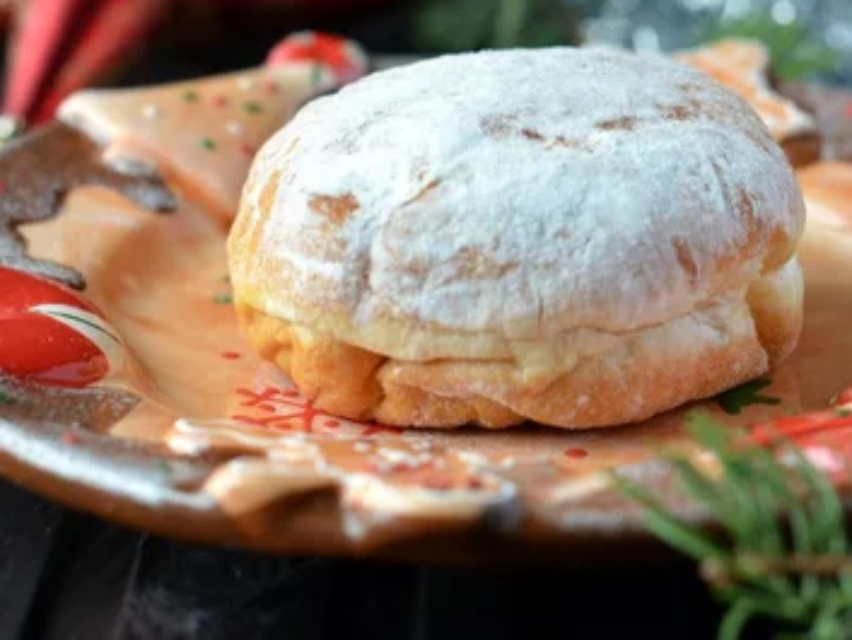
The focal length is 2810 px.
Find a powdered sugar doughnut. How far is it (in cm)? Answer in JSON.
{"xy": [520, 242], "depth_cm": 39.3}
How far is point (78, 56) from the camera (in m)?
0.562
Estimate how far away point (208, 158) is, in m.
0.466
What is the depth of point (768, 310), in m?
0.415
